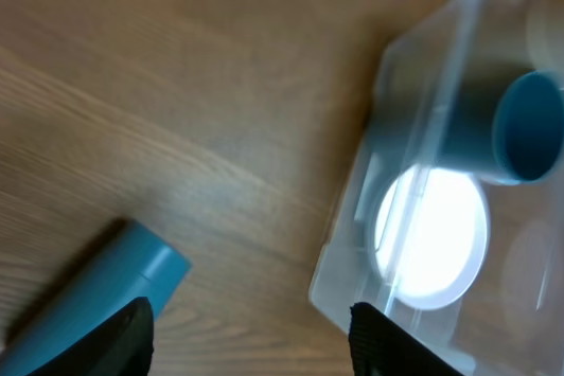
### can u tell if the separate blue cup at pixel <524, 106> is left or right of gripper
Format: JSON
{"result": "right"}

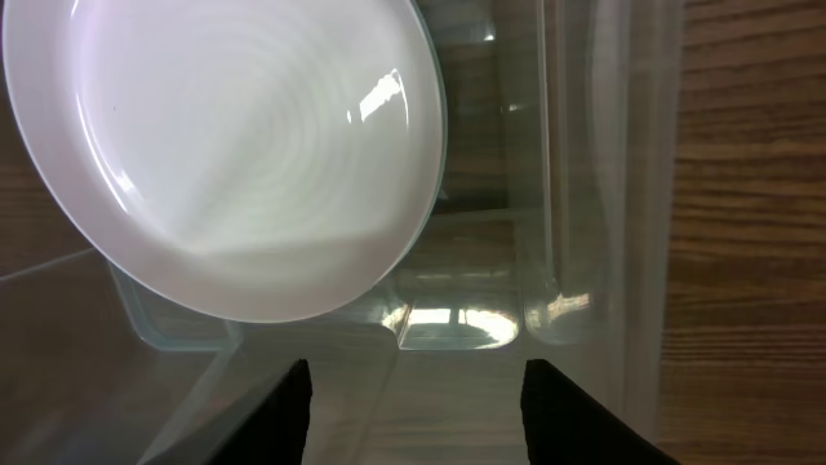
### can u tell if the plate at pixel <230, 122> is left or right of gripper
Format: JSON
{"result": "left"}

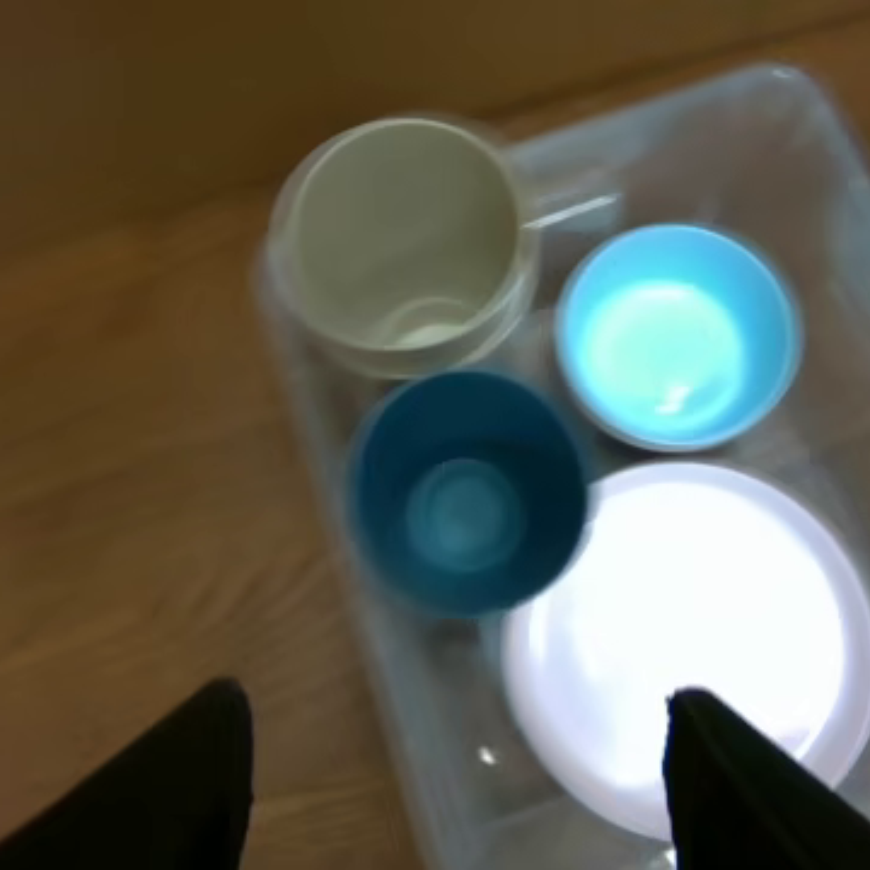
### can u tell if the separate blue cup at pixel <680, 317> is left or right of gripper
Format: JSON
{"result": "right"}

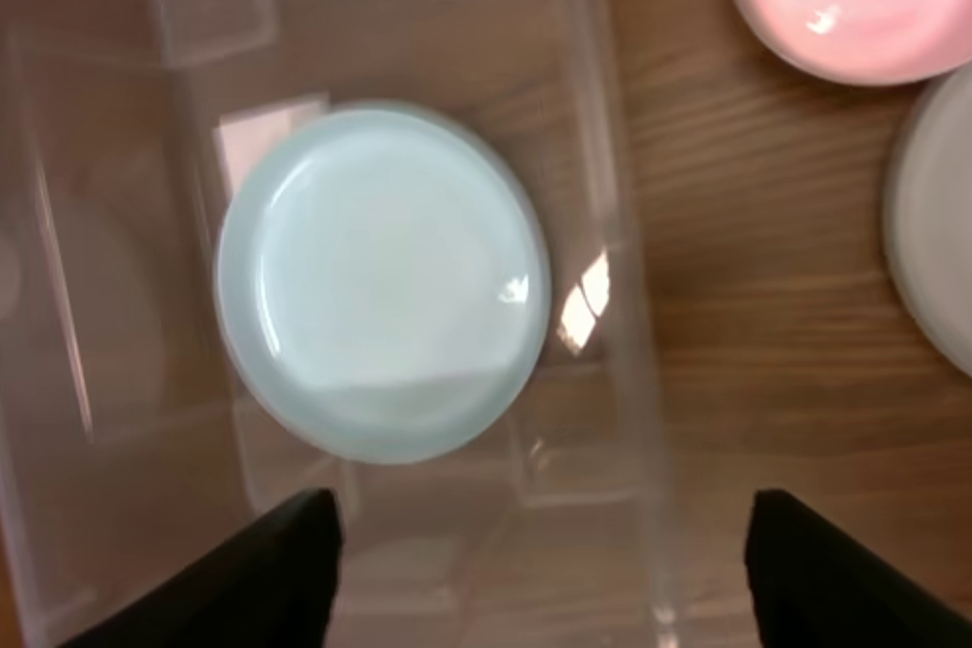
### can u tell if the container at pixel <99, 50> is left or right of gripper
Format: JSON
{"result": "left"}

